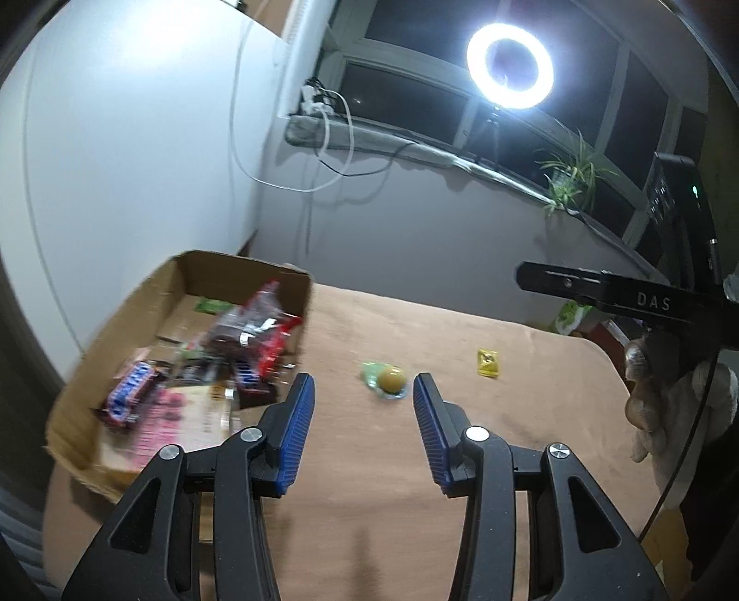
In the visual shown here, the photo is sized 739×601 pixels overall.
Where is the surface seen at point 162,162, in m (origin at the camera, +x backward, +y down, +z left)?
(-0.241, -0.172, 0.240)

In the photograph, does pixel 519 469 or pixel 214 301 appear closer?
pixel 519 469

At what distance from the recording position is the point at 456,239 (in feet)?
2.463

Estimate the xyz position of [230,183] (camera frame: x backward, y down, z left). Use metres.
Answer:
(-0.467, -0.240, 0.257)

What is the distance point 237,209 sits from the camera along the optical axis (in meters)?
0.549

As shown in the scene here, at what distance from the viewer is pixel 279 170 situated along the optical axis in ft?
2.100

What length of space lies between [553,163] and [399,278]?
63.3 centimetres

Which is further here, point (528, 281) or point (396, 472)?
point (396, 472)

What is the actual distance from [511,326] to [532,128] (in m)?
1.362

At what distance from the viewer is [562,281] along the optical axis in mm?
133

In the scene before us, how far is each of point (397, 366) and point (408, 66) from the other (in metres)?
1.386

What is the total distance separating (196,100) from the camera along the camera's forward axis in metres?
0.246

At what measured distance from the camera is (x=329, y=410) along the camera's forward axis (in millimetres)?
242

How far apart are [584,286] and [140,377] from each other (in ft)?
0.931

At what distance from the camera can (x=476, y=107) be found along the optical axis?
1.077 m

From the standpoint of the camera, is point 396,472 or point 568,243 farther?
point 568,243

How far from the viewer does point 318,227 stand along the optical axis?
74.1 centimetres

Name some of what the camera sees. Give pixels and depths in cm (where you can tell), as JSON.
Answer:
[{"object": "brown cloth", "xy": [416, 463], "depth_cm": 21.8}, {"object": "red bag", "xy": [259, 333], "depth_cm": 22.4}, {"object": "green wrapper", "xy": [390, 380], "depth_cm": 26.9}, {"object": "ring light", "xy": [509, 66]}, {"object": "small yellow packet", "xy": [488, 363], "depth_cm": 33.1}, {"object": "cardboard box", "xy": [114, 322]}]
